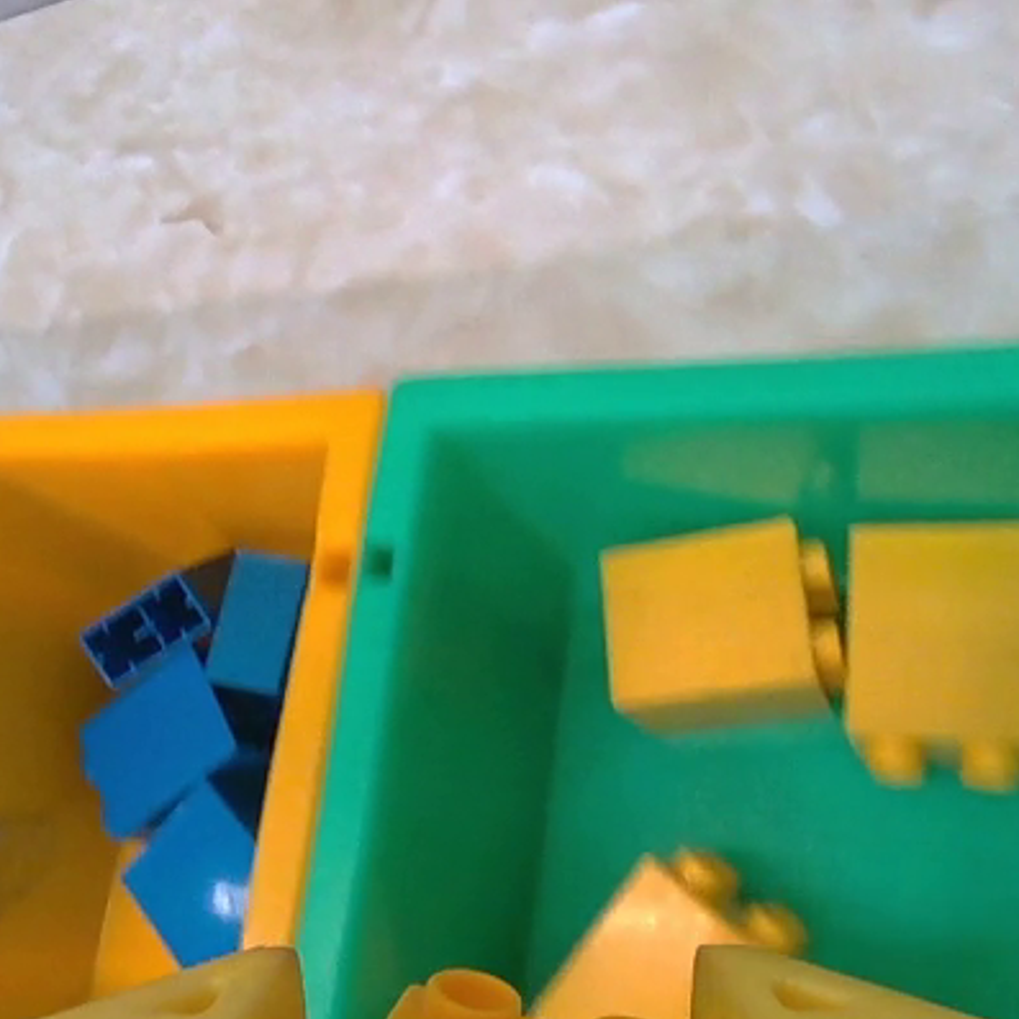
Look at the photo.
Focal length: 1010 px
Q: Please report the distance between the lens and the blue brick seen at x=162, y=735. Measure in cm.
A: 23.7
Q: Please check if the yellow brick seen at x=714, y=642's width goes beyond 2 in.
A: No
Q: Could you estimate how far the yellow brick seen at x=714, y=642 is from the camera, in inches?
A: 7.4
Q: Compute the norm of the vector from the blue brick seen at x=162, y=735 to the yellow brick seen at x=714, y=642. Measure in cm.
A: 13.1
